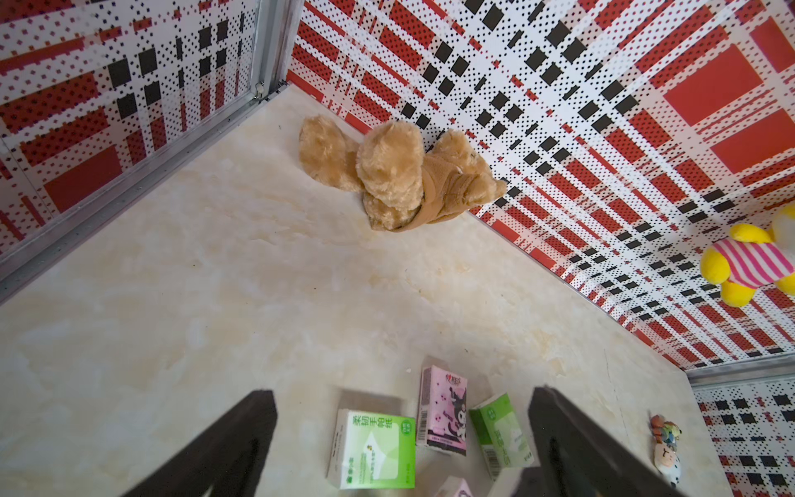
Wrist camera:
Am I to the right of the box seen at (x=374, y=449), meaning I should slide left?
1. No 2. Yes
2
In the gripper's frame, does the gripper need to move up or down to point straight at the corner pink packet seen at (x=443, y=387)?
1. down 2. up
1
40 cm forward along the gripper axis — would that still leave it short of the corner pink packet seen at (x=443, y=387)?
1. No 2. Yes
1
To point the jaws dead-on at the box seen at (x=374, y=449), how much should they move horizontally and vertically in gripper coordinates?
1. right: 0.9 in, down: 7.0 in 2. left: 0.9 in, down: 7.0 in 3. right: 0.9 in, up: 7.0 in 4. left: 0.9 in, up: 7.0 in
2
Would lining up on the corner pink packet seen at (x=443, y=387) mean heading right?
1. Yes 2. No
1
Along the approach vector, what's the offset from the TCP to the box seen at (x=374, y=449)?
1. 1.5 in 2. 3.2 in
2
